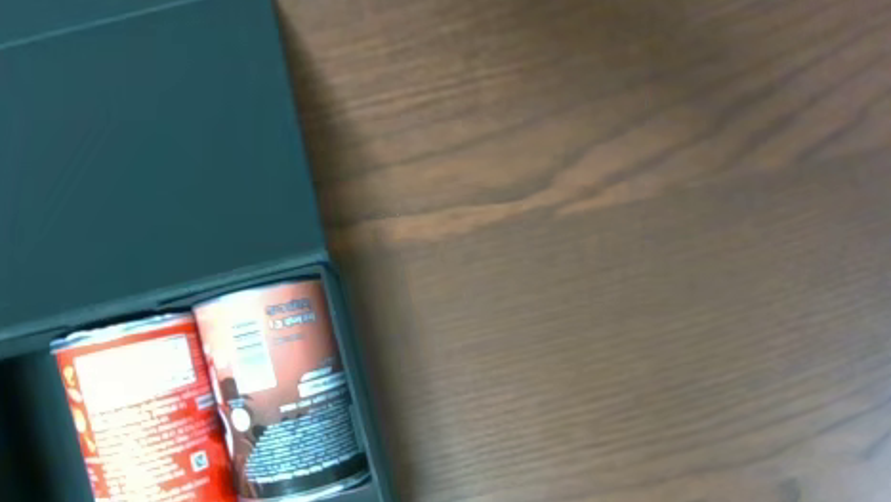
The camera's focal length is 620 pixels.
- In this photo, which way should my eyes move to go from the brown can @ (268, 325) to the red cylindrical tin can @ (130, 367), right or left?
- left
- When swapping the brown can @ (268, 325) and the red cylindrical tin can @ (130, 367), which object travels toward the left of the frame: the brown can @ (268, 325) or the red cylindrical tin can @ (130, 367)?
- the brown can
